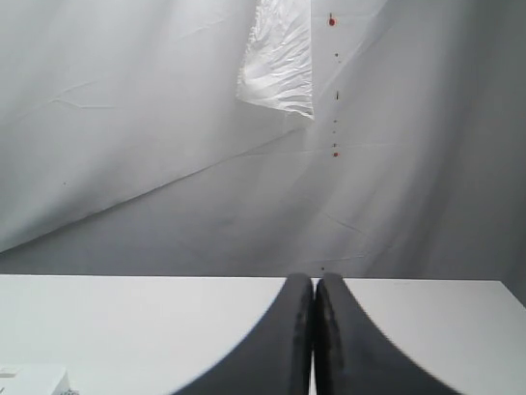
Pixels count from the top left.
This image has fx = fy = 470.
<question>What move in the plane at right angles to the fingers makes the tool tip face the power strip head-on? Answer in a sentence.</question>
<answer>Adjust 23.5 cm left and 21.9 cm down.</answer>
